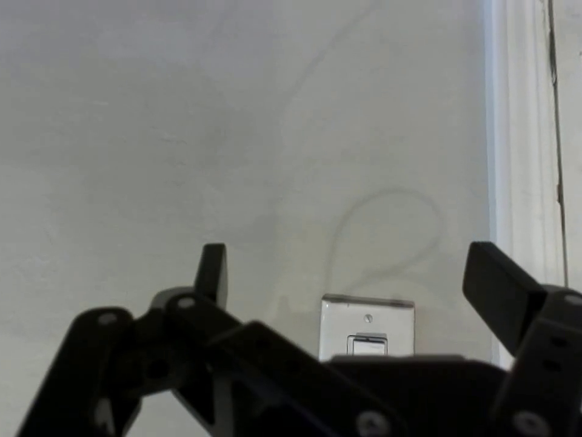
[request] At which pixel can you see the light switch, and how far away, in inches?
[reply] 339,325, 15.1 in
